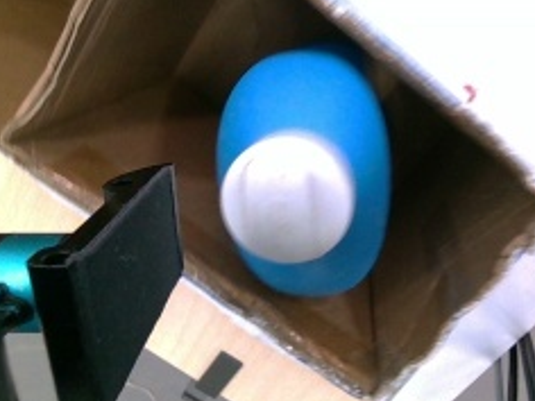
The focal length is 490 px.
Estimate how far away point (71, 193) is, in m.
0.153
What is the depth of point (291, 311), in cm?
17.6
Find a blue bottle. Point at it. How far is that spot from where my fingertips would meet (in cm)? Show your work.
Where the fingertips would meet: pixel (366, 209), depth ≈ 11.2 cm
Blue bottle: pixel (302, 137), depth ≈ 11.9 cm
Forward = object depth − fingertip depth = 11.9 − 11.2 = 0.7 cm
Right of the fingertips ≈ -1.5 cm
Down from the fingertips ≈ -1.7 cm
Distance = √(forward² + right² + down²) = √(0.7² + (-1.5)² + (-1.7)²) = 2.4 cm
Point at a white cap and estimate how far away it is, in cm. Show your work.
Pixel: (286, 184)
Opposite edges: (221, 197), (354, 197)
Size in pixels = 354 − 221 = 133 px
Real size ≈ 3.2 cm
Depth = focal length × real size ÷ size in pixels = 490 × 3.2 ÷ 133 = 11.8 cm
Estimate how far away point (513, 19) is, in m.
0.281
